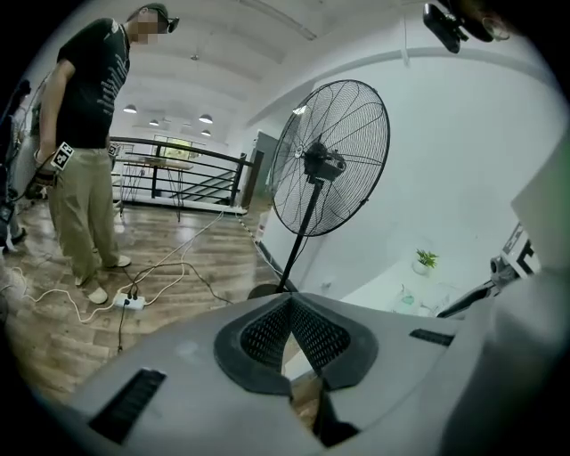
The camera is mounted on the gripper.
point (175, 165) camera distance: 121cm
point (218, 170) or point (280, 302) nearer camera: point (280, 302)
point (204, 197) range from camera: 209cm
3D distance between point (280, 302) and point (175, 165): 190cm
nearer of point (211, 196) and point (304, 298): point (304, 298)
